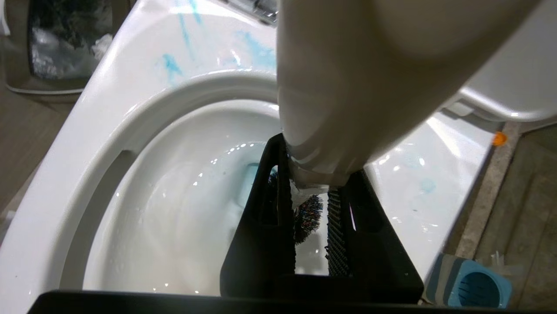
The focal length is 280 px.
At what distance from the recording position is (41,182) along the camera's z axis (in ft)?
0.835

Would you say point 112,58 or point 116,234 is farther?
point 116,234

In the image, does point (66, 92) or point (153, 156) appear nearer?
point (153, 156)

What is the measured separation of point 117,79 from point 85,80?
0.188 meters

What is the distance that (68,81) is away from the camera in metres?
0.406

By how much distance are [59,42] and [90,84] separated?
0.270 meters

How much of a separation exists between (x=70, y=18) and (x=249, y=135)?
1.289 ft

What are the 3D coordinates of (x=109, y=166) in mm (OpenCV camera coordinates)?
(-172, 12, 283)

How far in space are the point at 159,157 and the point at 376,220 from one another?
0.316m

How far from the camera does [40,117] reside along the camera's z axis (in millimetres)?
604

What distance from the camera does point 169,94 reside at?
0.919 ft

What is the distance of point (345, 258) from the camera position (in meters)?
0.081

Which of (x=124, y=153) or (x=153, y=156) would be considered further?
(x=153, y=156)

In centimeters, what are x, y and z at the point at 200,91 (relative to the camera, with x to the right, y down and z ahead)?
(-8.4, -6.8, 29.9)

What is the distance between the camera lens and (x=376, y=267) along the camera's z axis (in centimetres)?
7.2

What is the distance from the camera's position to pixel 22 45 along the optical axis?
15.97 inches

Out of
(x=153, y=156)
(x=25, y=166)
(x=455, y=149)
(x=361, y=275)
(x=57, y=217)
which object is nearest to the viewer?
(x=361, y=275)

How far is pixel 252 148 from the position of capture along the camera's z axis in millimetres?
426

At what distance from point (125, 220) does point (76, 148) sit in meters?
0.111

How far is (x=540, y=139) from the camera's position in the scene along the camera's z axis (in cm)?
66.6

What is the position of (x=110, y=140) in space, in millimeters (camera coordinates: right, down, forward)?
(-161, -14, 267)

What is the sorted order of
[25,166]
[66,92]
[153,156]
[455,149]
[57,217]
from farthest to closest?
[25,166]
[66,92]
[153,156]
[455,149]
[57,217]

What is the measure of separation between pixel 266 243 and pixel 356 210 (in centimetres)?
3.1
